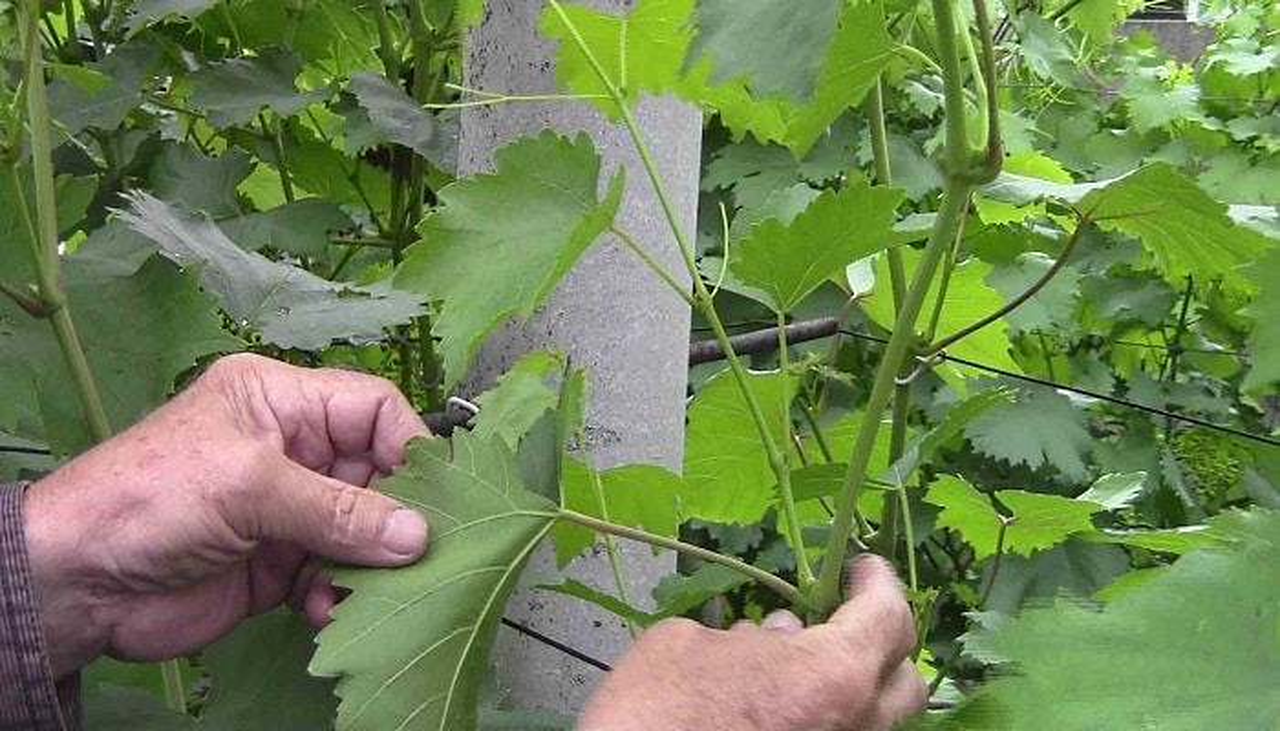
real length of the grapevine leaf at pixel x=269, y=284 in metres? Roughly is fine. Just the number.
0.14
Please tell me the depth of the grapevine leaf at pixel x=269, y=284 as seen from the camera. I need it in metres. Roughly is fine. Just the number.
0.95
